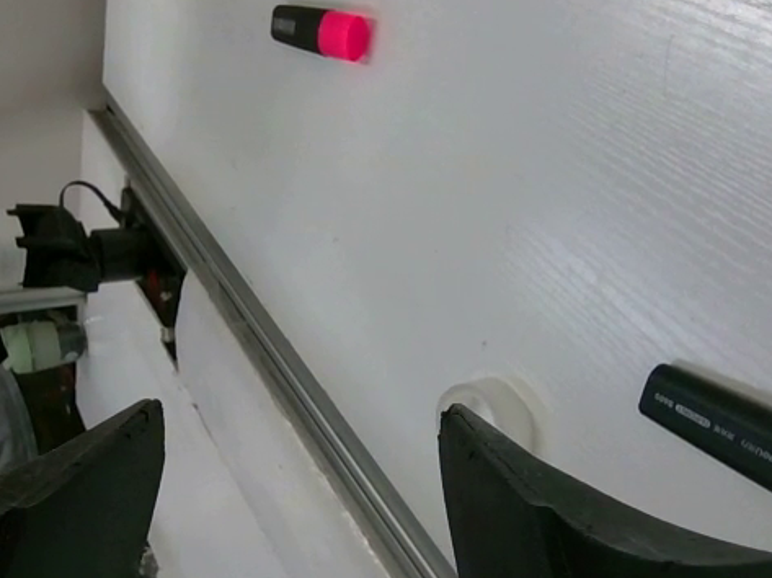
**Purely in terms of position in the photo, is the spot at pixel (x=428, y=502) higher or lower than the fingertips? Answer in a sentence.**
In the photo, the spot at pixel (x=428, y=502) appears lower than the fingertips.

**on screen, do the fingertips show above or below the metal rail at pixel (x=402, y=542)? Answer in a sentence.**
In the picture, the fingertips are above the metal rail at pixel (x=402, y=542).

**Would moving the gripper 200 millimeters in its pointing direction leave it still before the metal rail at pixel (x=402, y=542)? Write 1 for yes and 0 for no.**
0

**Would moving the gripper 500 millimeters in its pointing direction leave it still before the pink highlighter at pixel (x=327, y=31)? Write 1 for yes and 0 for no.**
0

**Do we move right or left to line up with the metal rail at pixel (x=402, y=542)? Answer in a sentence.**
The metal rail at pixel (x=402, y=542) is positioned to the gripper's right.

